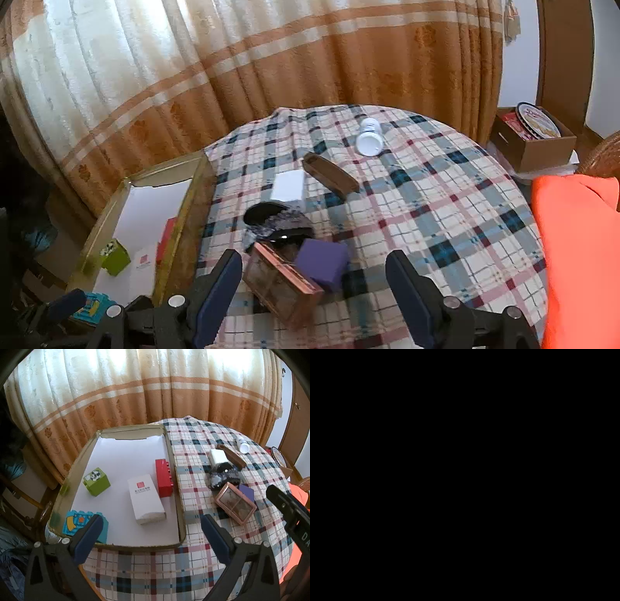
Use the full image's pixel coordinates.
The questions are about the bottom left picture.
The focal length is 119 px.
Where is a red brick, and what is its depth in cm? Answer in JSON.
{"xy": [164, 477], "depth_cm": 18.5}
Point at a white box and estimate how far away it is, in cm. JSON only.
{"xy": [146, 501], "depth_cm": 16.4}
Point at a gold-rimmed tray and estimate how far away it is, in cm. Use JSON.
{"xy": [179, 488], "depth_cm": 15.5}
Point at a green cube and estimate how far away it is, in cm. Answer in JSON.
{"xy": [96, 482], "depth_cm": 18.9}
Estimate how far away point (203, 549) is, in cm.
14.1
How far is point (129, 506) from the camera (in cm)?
19.0
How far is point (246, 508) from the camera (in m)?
0.144
